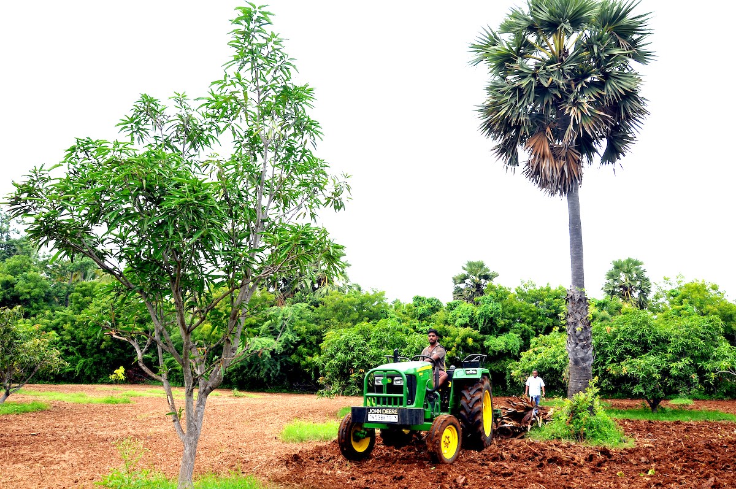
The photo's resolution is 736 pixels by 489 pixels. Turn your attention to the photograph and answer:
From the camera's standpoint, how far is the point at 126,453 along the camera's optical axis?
9422 millimetres

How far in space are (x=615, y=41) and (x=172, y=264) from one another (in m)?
14.5

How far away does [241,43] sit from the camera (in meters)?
6.07

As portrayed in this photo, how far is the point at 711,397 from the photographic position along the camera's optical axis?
76.7 ft

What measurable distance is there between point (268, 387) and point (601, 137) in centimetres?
2443

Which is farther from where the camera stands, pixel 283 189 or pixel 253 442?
pixel 253 442

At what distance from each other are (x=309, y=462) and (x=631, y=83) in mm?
12610

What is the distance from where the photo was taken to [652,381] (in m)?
15.8

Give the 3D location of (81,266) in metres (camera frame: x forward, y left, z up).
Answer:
(42.25, 23.37, -1.80)

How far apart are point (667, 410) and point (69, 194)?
19.1 meters

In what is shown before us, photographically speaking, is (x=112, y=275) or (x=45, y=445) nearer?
(x=112, y=275)

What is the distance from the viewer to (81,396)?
73.9 feet

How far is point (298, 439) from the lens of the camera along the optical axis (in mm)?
10859

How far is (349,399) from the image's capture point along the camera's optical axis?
20.8 meters

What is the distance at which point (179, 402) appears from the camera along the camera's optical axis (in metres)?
21.9

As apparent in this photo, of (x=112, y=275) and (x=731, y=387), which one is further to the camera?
(x=731, y=387)

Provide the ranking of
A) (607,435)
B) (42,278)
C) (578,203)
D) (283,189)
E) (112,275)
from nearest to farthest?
1. (112,275)
2. (283,189)
3. (607,435)
4. (578,203)
5. (42,278)

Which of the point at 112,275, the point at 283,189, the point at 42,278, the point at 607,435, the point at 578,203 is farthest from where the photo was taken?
the point at 42,278

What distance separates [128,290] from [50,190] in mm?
1317

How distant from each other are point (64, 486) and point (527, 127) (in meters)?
13.5

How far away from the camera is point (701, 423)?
43.9ft

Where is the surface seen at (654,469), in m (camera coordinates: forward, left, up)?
(7.62, -4.21, -3.30)

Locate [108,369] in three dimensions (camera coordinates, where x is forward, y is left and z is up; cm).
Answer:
(3525, 1766, -847)
